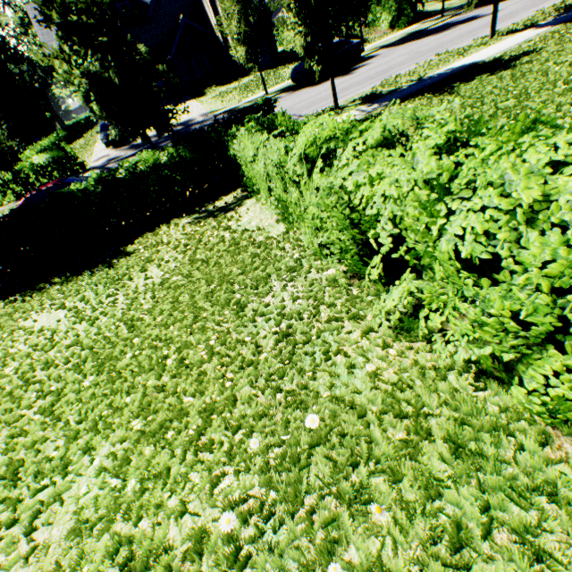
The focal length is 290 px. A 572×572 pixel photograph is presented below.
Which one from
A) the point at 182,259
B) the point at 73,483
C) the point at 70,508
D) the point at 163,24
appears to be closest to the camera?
the point at 70,508

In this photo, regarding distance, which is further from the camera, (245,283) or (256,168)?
(256,168)

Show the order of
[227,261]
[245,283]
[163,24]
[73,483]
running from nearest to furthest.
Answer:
[73,483] < [245,283] < [227,261] < [163,24]

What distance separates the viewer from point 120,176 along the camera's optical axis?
835cm

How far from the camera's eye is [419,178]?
5.67 ft

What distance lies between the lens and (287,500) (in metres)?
1.64

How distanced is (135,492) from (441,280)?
285 centimetres

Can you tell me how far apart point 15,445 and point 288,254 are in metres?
3.86

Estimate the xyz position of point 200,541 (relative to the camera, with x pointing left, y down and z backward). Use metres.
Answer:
(0.49, 1.47, -1.64)

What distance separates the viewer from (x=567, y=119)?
4586mm

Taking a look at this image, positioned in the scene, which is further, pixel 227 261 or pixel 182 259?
pixel 182 259

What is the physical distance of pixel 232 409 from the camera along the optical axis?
2445 mm

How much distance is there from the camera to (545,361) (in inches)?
46.1

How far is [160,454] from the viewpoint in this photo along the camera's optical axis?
92.9 inches

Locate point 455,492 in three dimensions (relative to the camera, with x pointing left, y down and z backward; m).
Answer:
(-0.80, 0.97, -1.34)

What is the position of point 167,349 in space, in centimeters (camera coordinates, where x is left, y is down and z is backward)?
(145, 77, -351)

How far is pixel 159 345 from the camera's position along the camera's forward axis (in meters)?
3.73

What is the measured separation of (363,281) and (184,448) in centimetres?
236

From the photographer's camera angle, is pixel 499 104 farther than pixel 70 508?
Yes

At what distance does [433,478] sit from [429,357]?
1087 millimetres

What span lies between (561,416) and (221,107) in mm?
27291

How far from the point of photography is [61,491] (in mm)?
2275

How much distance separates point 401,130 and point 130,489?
4019 millimetres
